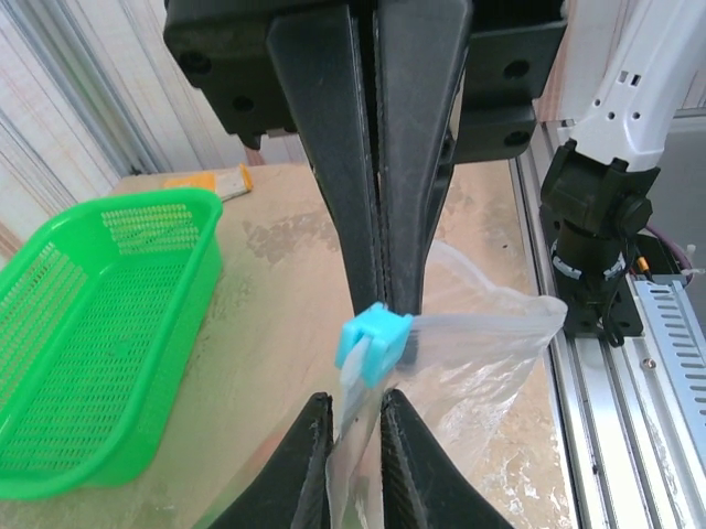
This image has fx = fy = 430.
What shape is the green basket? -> The green basket is rectangular with rounded corners.
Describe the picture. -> Two black robot grippers handle a clear plastic bag with a blue slider above a worn tan tabletop, with a green basket on the left and a white robot arm on the right.
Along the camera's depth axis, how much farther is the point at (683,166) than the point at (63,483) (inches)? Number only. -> 9.7
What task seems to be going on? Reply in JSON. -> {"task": "opening or closing a zip bag by its slider using two grippers"}
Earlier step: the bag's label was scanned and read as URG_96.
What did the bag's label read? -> It read URG_96.
